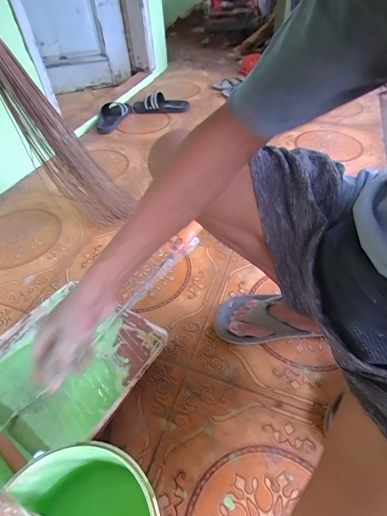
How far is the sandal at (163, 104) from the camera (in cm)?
139.6
